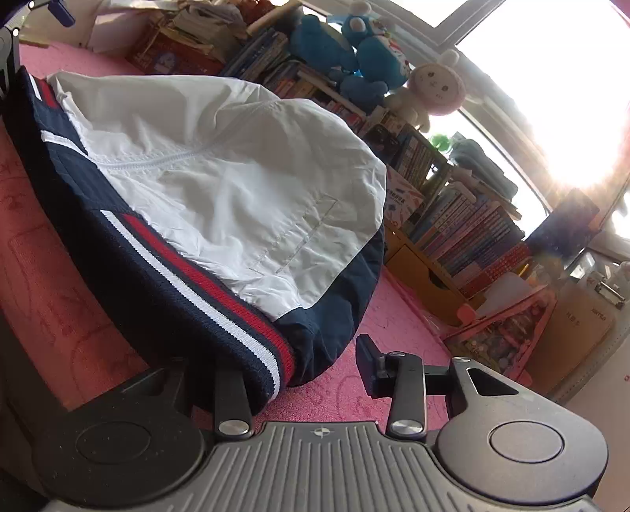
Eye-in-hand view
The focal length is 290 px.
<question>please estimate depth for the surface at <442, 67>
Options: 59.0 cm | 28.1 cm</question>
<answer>59.0 cm</answer>
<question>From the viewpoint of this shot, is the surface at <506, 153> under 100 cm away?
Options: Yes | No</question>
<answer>Yes</answer>
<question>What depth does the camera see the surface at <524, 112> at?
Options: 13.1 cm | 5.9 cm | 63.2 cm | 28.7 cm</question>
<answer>63.2 cm</answer>
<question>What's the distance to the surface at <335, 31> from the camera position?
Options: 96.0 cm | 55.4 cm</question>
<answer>55.4 cm</answer>
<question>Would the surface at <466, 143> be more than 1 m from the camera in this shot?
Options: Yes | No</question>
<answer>No</answer>
